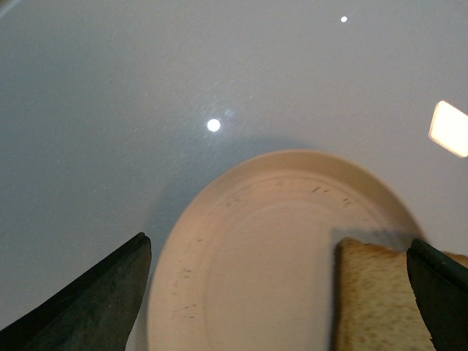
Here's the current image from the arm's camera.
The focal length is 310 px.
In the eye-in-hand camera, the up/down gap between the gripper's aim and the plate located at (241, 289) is 4.3 inches down.
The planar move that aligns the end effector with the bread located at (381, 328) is 3.3 inches to the right and 5.1 inches down.
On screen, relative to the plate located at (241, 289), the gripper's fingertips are higher.
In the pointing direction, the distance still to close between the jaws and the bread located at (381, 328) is 2.3 inches.
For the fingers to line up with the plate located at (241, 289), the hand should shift 0.5 inches to the left.
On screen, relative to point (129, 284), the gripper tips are higher.
